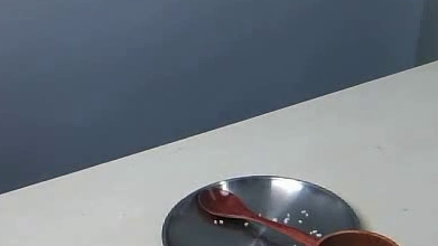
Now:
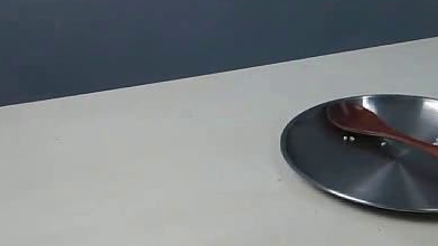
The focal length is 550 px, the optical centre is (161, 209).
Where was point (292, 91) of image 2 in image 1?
[170, 176]
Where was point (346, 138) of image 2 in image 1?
[216, 221]
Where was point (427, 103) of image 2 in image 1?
[276, 182]
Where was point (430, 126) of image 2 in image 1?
[281, 203]
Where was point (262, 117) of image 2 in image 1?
[146, 208]
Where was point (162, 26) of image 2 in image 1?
[50, 115]
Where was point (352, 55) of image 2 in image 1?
[218, 133]
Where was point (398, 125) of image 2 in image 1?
[255, 206]
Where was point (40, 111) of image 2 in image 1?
out of view
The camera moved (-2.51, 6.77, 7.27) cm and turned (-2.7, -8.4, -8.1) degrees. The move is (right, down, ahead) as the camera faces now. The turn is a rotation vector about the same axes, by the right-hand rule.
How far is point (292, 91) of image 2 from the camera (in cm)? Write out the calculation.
Same point in image 1: (170, 176)
Lens distortion: small
Corrected for the turn = (170, 176) rotated by (2.7, 8.4, 8.1) degrees = (258, 157)
Shift in y = 157 − 91 = 66 px
Pixels from centre = 157 − 209 = -52 px
Depth = (focal length × move down − pixels from centre × move ahead) ÷ shift = (550 × 6.77 − (-52) × 7.27) ÷ 66 = (3723.5 − (-378.04)) ÷ 66 = 4101.54 ÷ 66 = 62.1 cm
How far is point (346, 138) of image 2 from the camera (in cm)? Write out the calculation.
Same point in image 1: (216, 221)
Lens distortion: small
Corrected for the turn = (216, 221) rotated by (2.7, 8.4, 8.1) degrees = (299, 209)
Shift in y = 209 − 138 = 71 px
Pixels from centre = 209 − 209 = 0 px
Depth = (focal length × move down − pixels from centre × move ahead) ÷ shift = (550 × 6.77 − 0 × 7.27) ÷ 71 = (3723.5 − 0) ÷ 71 = 3723.5 ÷ 71 = 52.4 cm
